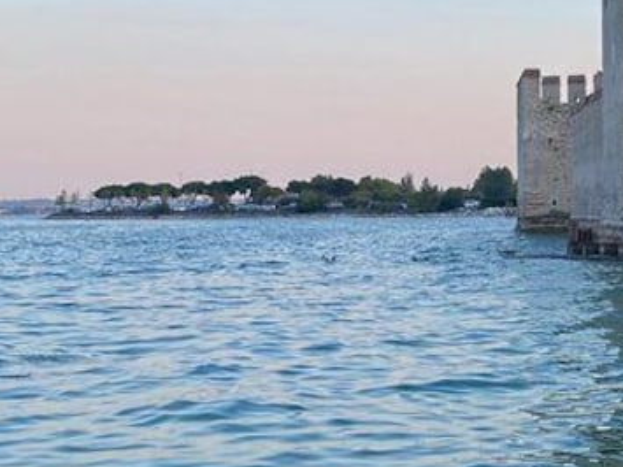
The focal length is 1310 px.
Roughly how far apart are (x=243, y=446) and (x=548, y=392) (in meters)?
2.72

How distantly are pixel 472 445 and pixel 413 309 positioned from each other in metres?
11.1

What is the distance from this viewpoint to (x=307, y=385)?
10702 millimetres

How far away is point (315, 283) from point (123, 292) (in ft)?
12.9

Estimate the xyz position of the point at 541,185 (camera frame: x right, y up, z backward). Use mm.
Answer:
(8204, 1739, -46455)

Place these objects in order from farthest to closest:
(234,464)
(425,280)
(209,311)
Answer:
(425,280) > (209,311) > (234,464)

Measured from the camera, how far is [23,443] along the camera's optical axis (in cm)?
817

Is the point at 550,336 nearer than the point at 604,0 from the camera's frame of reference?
Yes

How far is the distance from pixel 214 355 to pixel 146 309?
725 cm

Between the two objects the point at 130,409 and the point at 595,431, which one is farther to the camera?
the point at 130,409

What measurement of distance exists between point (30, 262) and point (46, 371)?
101 ft

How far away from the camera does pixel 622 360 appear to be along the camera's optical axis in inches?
432

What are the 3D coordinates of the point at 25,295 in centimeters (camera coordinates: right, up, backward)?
(-513, -114, -2446)

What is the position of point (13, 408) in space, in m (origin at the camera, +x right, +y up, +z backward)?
(-2.14, -1.27, -9.75)

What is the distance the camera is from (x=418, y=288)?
922 inches

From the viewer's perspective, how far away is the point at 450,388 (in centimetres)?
1006

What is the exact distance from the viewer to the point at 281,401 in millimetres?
9763

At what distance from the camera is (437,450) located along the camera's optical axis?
743 cm

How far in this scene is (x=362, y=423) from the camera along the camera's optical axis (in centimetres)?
856

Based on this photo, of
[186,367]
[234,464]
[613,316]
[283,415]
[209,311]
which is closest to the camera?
[234,464]

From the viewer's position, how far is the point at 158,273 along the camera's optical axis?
1283 inches

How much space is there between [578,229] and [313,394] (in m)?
20.4

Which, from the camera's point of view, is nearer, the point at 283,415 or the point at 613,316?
the point at 283,415
